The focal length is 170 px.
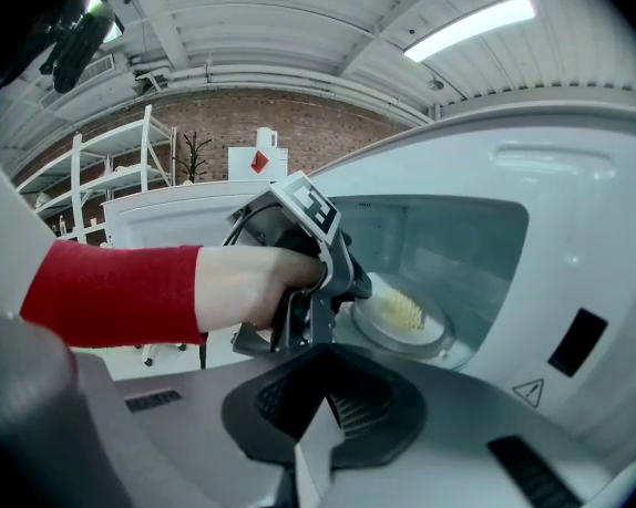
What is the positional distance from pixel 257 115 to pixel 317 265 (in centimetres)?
226.9

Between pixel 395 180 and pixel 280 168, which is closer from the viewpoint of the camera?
pixel 395 180

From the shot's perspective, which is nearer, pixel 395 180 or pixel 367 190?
pixel 395 180

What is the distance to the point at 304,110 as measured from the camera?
66.87 inches

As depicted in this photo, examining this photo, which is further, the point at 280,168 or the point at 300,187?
the point at 280,168

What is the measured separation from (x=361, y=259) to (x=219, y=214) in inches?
11.07

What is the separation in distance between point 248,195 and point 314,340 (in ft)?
0.72

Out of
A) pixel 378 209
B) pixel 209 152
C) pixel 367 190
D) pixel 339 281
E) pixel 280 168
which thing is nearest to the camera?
pixel 367 190

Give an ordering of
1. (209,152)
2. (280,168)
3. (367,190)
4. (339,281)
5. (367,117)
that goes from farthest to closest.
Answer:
(367,117) → (209,152) → (280,168) → (339,281) → (367,190)

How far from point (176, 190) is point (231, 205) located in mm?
85

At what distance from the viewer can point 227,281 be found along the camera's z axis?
10.2 cm

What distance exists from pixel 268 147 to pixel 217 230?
4.422ft

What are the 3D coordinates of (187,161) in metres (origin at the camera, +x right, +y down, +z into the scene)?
(-1.460, -1.055, 1.492)

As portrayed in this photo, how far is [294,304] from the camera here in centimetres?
11.8

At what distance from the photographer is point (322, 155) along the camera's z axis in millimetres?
1938

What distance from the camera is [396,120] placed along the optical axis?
2033 millimetres

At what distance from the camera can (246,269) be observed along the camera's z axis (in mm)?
111

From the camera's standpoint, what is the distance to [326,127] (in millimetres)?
1839

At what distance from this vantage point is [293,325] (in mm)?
110

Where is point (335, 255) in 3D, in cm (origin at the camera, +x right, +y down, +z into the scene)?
(1.3, 0.1, 12.9)

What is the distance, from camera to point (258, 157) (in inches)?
49.22

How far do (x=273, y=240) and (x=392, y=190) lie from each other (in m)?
0.11

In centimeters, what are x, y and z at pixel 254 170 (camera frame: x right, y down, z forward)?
(-52.6, -68.6, 127.1)
